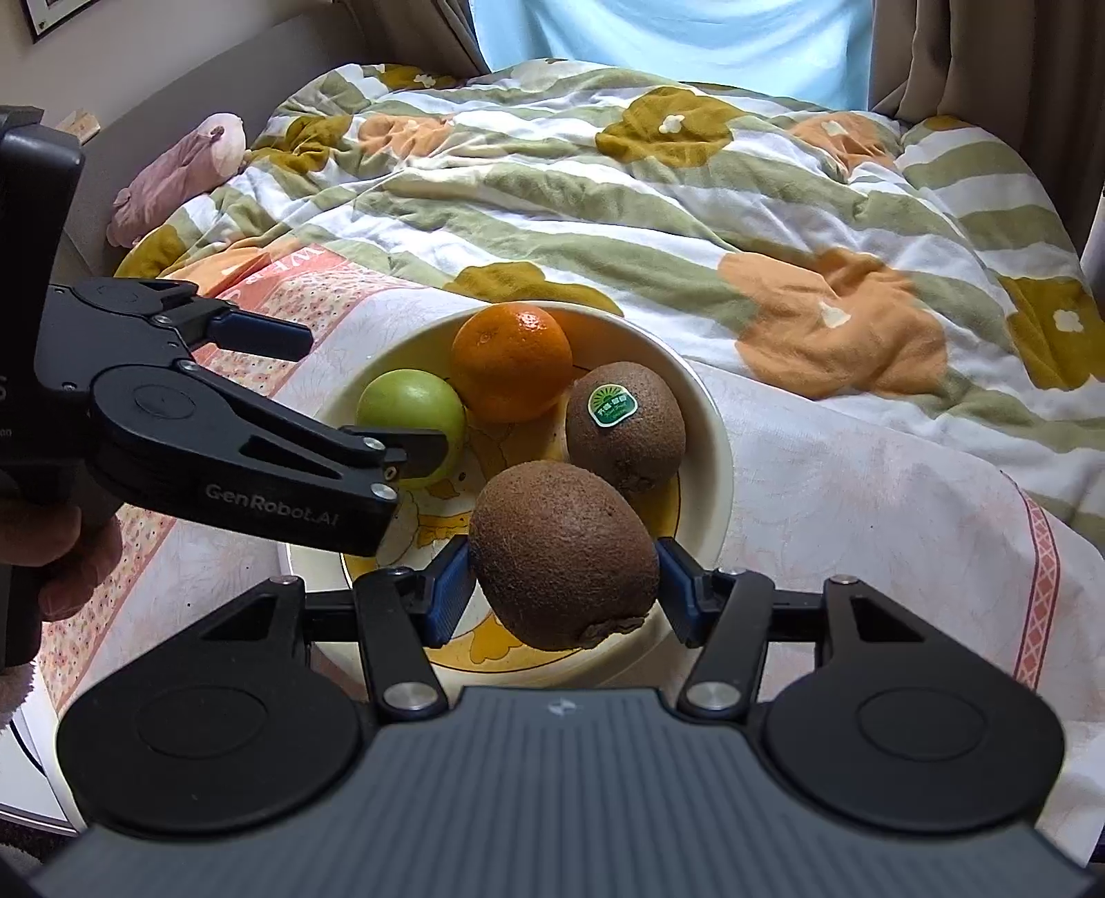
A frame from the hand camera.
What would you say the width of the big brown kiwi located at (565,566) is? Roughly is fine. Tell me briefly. 43 mm wide.
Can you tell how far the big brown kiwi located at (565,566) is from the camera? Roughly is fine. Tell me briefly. Maybe 116 mm.
